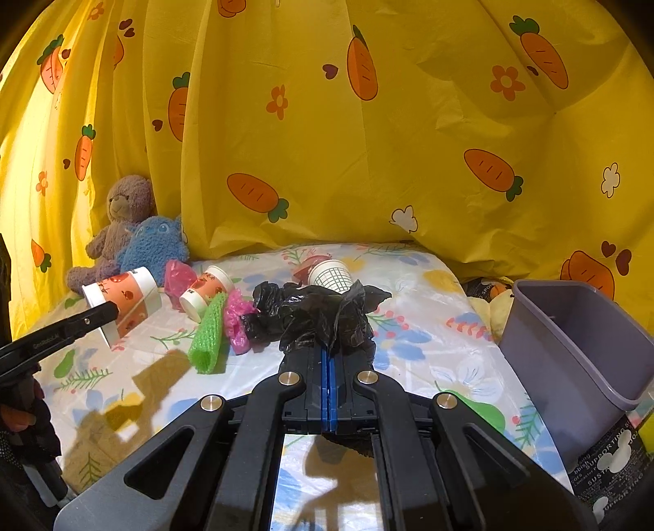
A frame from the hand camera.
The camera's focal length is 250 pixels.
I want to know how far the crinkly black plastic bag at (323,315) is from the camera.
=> around 11 cm
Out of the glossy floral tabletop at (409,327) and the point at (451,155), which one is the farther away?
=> the point at (451,155)
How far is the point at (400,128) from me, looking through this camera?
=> around 43 cm
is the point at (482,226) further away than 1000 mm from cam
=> no
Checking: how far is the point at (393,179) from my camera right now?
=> around 44 cm
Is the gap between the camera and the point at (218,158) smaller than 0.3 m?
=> no
